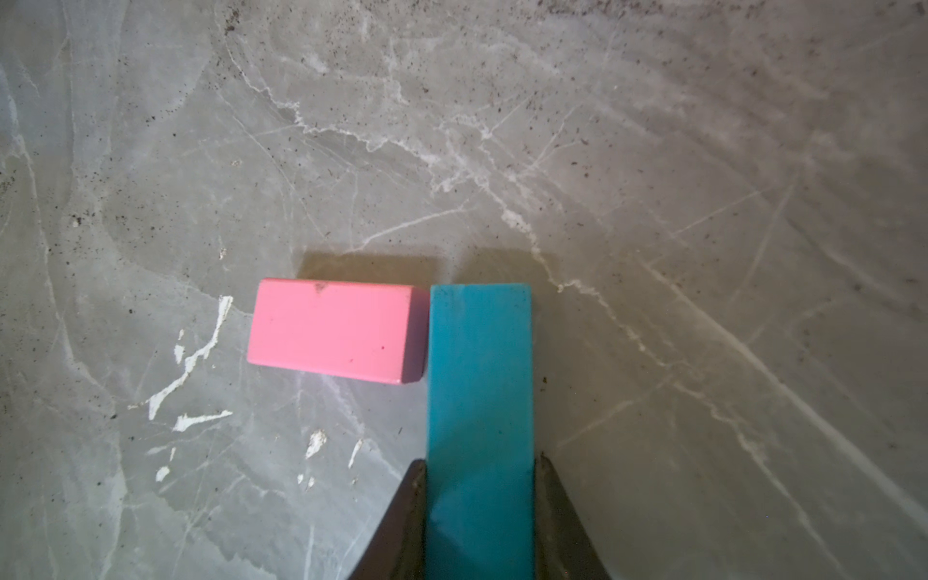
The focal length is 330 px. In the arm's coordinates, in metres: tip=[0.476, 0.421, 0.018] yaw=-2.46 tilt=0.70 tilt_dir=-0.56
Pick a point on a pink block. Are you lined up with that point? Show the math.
Pink block: at (334, 330)
Going straight down, the gripper lands at: (476, 478)
Gap right in the picture: about -0.043 m
Gap up in the picture: about 0.040 m
Picture right, in the arm's axes = (cos(yaw), sin(yaw)) = (cos(-2.46), sin(-2.46)) = (-0.777, -0.630)
Picture up, in the arm's axes = (-sin(yaw), cos(yaw)) = (0.630, -0.777)
Move = gap right * picture right + gap up * picture up = -0.043 * (-0.777, -0.630) + 0.040 * (0.630, -0.777) = (0.059, -0.004) m
Goal = tip + move = (0.476, 0.421) + (0.059, -0.004) = (0.535, 0.417) m
Distance to move = sqrt(0.059^2 + (-0.004)^2) = 0.059 m
Lined up (within 0.02 m)? 0.059 >= 0.02, so no
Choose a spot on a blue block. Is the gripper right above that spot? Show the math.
Blue block: at (480, 402)
Going straight down, the gripper lands at: (476, 478)
Gap right in the picture: about 0.006 m
Gap up in the picture: about 0.021 m
Picture right, in the arm's axes = (cos(yaw), sin(yaw)) = (cos(-2.46), sin(-2.46)) = (-0.777, -0.630)
Picture up, in the arm's axes = (-sin(yaw), cos(yaw)) = (0.630, -0.777)
Move = gap right * picture right + gap up * picture up = 0.006 * (-0.777, -0.630) + 0.021 * (0.630, -0.777) = (0.009, -0.020) m
Goal = tip + move = (0.476, 0.421) + (0.009, -0.020) = (0.485, 0.401) m
Distance to move = sqrt(0.009^2 + (-0.020)^2) = 0.022 m
Lined up (within 0.02 m)? 0.022 >= 0.02, so no
